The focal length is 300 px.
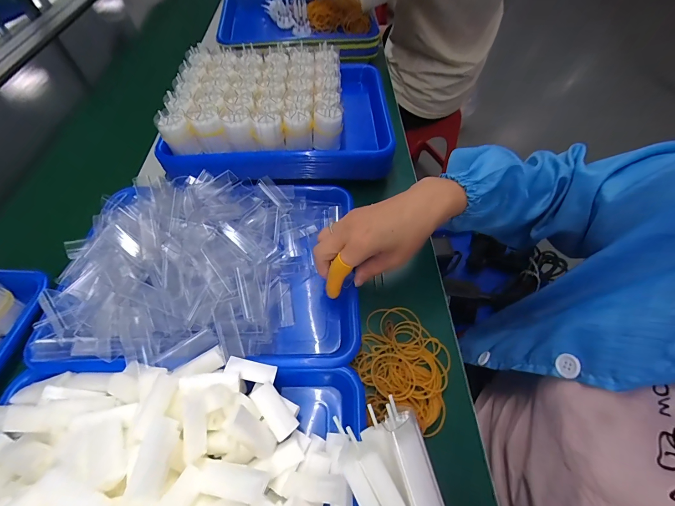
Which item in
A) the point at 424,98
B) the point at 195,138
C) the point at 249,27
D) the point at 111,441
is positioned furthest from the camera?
the point at 424,98

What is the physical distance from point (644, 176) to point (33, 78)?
7.175 feet

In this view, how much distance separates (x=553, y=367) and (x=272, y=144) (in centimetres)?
40.5

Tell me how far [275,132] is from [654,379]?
43.1 centimetres

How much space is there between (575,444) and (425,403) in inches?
4.54

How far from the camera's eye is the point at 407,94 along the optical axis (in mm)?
941

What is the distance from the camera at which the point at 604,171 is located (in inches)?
11.35

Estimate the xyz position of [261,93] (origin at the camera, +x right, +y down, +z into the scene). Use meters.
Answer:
(-0.110, -0.232, 0.433)

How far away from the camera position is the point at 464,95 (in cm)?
94.8

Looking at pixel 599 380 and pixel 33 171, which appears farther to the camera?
pixel 33 171

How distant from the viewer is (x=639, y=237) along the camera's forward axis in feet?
0.813

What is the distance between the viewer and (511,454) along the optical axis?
1.046 ft

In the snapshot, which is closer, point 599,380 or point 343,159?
point 599,380

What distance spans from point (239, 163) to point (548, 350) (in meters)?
0.418

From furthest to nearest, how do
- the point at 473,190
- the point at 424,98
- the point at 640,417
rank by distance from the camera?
the point at 424,98 > the point at 473,190 > the point at 640,417

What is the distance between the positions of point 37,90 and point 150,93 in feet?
1.937

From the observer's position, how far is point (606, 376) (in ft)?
0.739

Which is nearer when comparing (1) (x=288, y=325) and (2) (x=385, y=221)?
(2) (x=385, y=221)

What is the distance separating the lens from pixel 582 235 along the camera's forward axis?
32.7 cm

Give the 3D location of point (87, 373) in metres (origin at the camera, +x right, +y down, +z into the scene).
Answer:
(-0.235, 0.113, 0.280)

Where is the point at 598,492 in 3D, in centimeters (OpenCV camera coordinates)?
(18.3, 16.8, 21.0)

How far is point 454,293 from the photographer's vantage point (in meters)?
0.573

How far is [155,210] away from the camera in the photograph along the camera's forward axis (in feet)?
1.115
